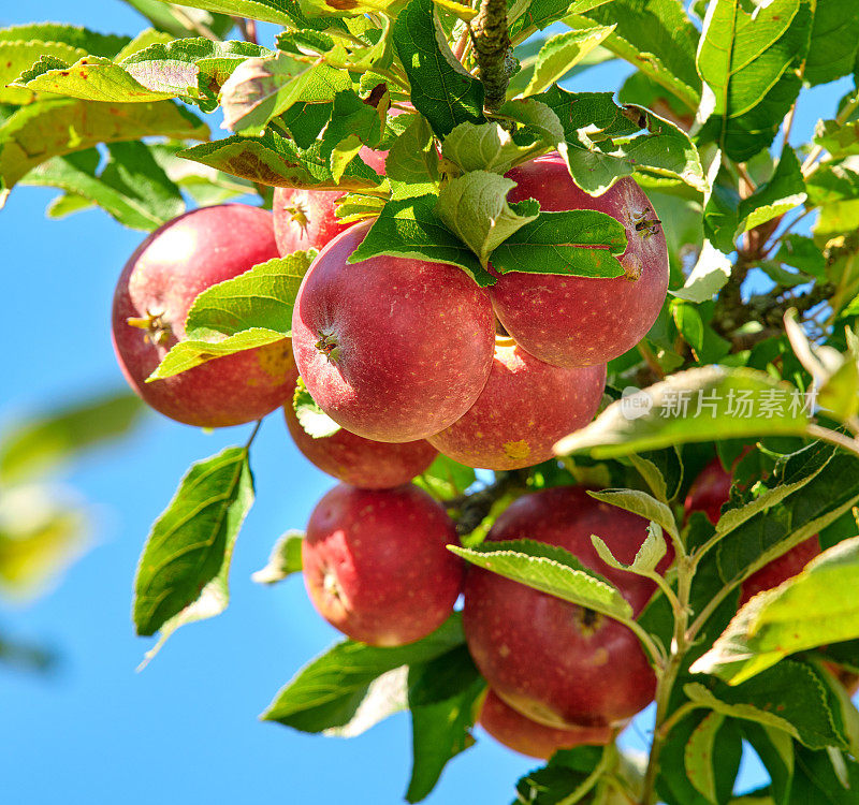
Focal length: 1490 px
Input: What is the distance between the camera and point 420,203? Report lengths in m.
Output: 0.617
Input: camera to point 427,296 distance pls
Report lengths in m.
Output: 0.622
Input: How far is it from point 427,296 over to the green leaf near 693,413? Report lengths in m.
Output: 0.145
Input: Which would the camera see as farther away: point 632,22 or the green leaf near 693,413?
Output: point 632,22
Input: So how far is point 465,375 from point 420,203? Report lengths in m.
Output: 0.075
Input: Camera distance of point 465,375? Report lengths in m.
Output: 0.631
